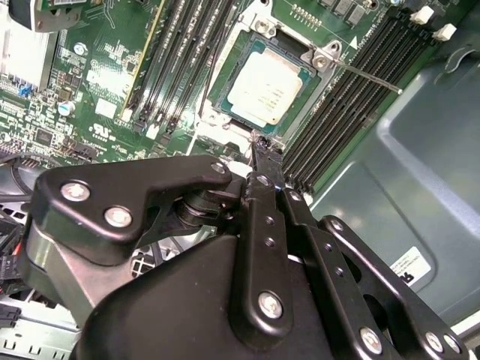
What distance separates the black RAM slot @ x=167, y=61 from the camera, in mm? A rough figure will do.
199mm

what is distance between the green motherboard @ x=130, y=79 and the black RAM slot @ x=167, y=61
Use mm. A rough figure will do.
31mm

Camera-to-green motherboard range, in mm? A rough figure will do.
207mm

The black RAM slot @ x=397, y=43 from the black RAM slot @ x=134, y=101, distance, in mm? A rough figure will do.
183mm

